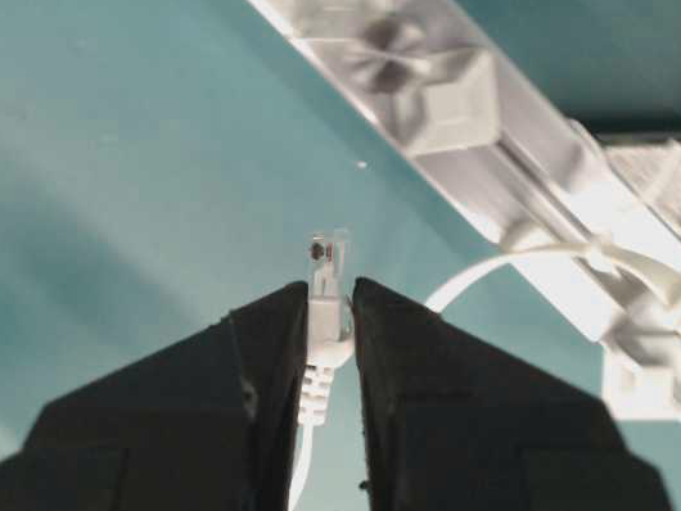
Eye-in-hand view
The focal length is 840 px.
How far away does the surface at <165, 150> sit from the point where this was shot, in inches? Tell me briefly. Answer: It's about 8.6 inches away.
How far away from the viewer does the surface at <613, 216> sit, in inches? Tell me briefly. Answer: It's roughly 7.2 inches from the lens.
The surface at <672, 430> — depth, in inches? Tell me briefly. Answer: Roughly 8.9 inches from the viewpoint.
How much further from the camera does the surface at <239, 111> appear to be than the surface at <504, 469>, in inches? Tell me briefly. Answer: By about 5.4 inches.
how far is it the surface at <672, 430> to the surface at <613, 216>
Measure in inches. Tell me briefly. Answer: About 3.0 inches, straight-line.
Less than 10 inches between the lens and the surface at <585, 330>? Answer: yes
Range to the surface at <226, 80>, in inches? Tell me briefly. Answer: About 8.4 inches.
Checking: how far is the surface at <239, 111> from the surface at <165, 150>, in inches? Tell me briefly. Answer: It's about 0.9 inches.
